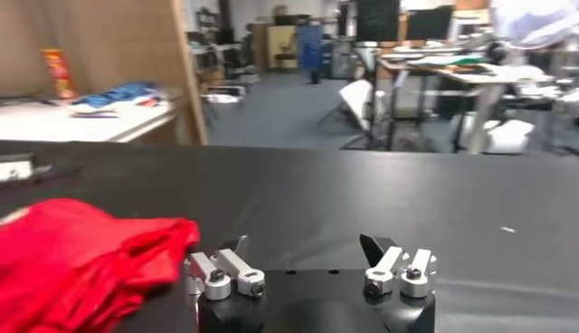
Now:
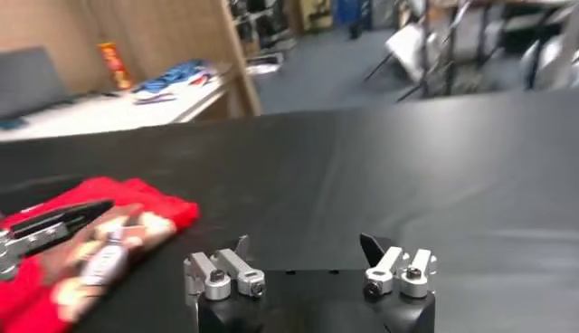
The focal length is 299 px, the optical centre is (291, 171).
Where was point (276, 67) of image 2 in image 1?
[237, 98]
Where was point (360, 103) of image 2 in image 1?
[311, 144]
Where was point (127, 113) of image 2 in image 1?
[61, 124]
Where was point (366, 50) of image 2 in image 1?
[322, 95]
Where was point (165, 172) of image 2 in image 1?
[84, 191]
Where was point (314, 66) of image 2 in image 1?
[273, 103]
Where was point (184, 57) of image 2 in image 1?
[137, 77]
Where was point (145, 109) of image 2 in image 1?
[82, 123]
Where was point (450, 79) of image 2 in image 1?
[390, 132]
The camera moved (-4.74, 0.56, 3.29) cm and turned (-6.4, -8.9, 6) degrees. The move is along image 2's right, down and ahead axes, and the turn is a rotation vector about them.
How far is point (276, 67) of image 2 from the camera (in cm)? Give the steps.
Match in image 1: (237, 98)
Lens distortion: small
Corrected for the turn = (237, 98) rotated by (6.4, 8.9, -6) degrees = (274, 67)
Disparity in x = 274 − 276 = -2 px, too small to triangulate
Depth ≈ 452.0 cm
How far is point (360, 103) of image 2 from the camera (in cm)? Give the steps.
Match in image 1: (311, 144)
Lens distortion: small
Corrected for the turn = (311, 144) rotated by (6.4, 8.9, -6) degrees = (354, 104)
Disparity in x = 354 − 360 = -6 px, too small to triangulate
Depth ≈ 277.0 cm
